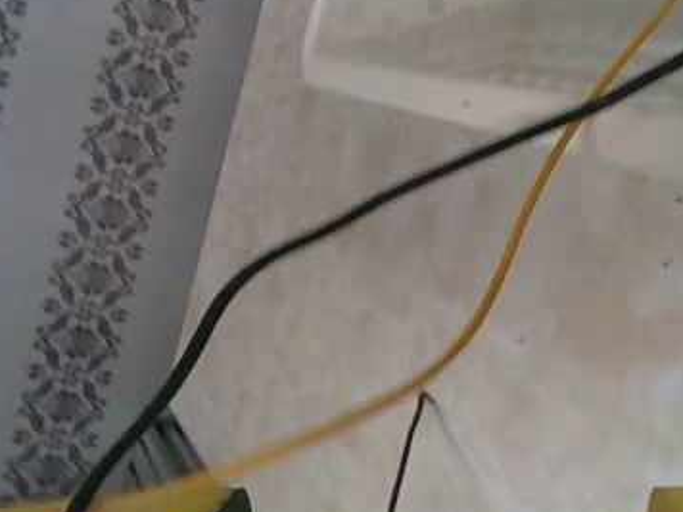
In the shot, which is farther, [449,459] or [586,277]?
[449,459]

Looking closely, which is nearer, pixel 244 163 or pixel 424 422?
pixel 424 422

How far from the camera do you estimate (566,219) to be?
25.8 cm

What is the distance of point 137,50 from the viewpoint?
0.68 meters

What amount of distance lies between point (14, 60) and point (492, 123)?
57.8cm

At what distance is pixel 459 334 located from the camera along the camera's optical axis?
304 millimetres

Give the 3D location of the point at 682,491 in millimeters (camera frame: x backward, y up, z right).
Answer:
(-82, -27, 39)

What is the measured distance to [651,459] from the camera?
20.8cm

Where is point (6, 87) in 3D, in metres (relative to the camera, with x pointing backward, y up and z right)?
(-0.649, 0.138, -0.269)

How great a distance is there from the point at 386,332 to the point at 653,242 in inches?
6.30

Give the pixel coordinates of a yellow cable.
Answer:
(511, 252)

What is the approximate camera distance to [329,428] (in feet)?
1.27

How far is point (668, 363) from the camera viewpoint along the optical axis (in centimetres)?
20.8

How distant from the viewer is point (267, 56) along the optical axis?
0.60 m

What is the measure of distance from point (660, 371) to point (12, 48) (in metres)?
0.60

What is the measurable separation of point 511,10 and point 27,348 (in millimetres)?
545

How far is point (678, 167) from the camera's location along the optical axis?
0.384ft

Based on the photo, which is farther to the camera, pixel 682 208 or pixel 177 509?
pixel 682 208
